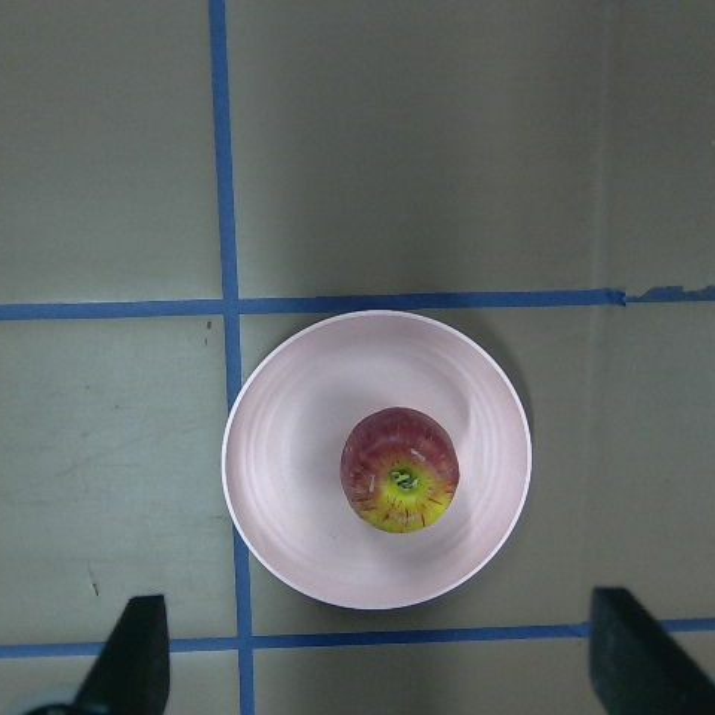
If the hand keeps moving straight where it points, how far until the fingertips are level with the apple? (in mm)
237
how far r the fingers from the plate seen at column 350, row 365
(in mm)
299
By how much, and which way, is the apple off to the side of the gripper? (in mm)
right by 34
